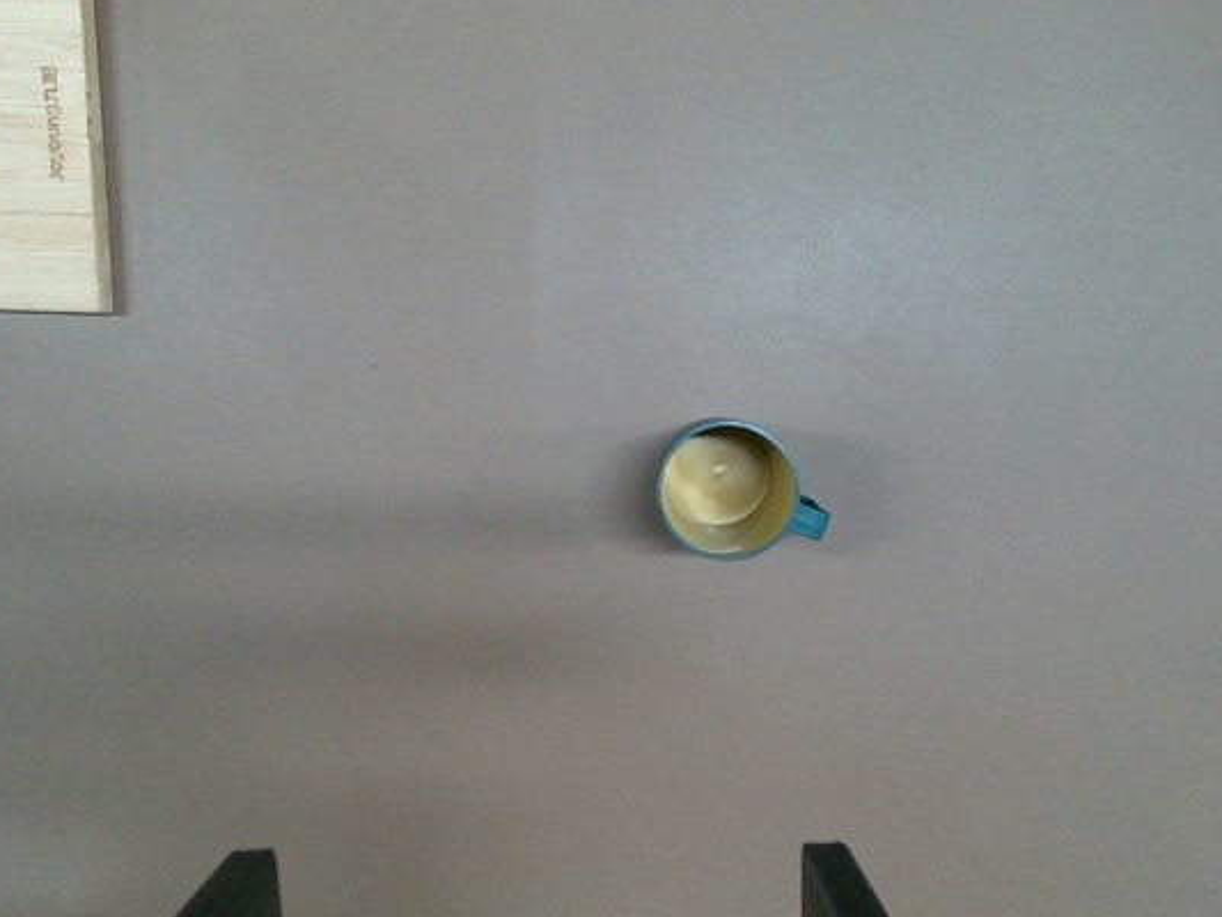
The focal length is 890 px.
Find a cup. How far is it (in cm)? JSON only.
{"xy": [727, 491], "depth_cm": 61.3}
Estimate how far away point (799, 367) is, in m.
0.595
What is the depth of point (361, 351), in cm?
61.1
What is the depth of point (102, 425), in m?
0.633
